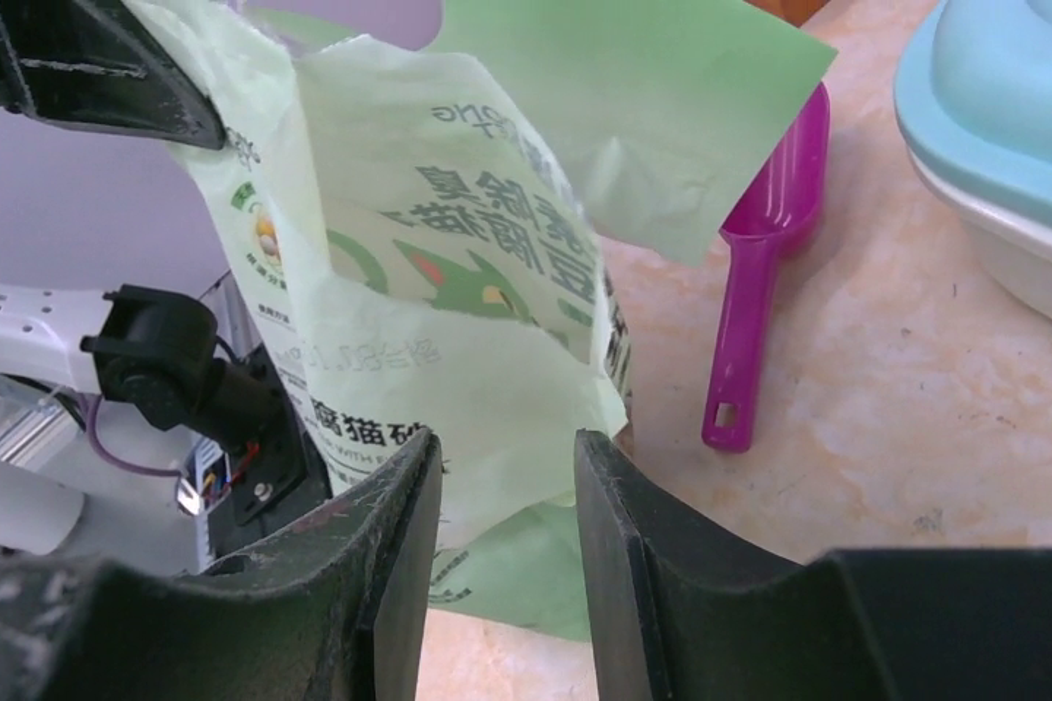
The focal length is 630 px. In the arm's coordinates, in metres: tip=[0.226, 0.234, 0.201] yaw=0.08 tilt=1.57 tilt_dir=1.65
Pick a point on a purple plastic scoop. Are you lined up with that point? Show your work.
Purple plastic scoop: pixel (770, 222)
Where the gripper would land if lowered vertically: (726, 645)
Error right in the picture ~ 0.078 m
Error up in the picture ~ 0.208 m
Picture right, in the arm's axes = (cos(yaw), sin(yaw)) = (cos(0.08), sin(0.08)) = (0.997, 0.080)
Picture up, in the arm's axes = (-sin(yaw), cos(yaw)) = (-0.080, 0.997)
Move = error right * picture right + error up * picture up = 0.078 * (0.997, 0.080) + 0.208 * (-0.080, 0.997) = (0.061, 0.214) m
Goal = tip + move = (0.226, 0.234) + (0.061, 0.214) = (0.287, 0.448) m
Length of the move = sqrt(0.061**2 + 0.214**2) = 0.223 m
Lined up (within 0.02 m)? 0.223 >= 0.02, so no
